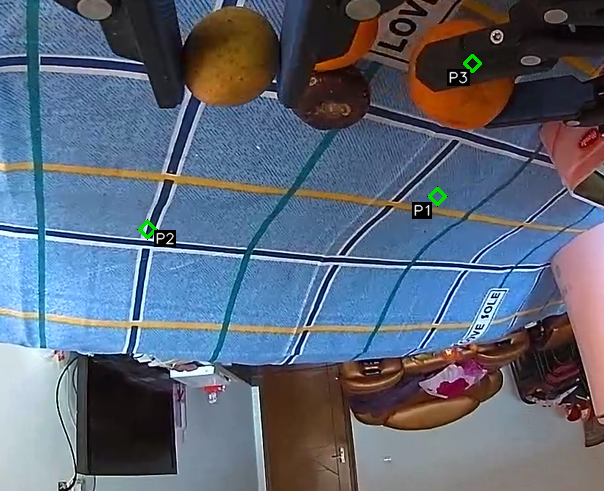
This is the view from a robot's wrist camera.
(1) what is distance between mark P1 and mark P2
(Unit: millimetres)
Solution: about 208 millimeters
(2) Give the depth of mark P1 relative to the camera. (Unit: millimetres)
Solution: about 316 millimeters
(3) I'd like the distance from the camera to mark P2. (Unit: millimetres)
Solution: about 300 millimeters
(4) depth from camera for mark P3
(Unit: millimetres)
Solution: about 137 millimeters
